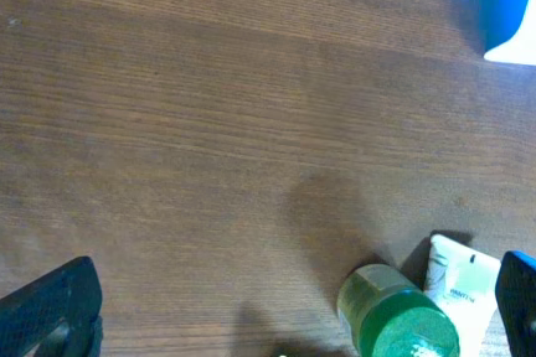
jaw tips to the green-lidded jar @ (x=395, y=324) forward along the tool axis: 11.6 centimetres.
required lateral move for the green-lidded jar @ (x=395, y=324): Right.
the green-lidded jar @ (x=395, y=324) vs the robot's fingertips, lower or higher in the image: Lower.
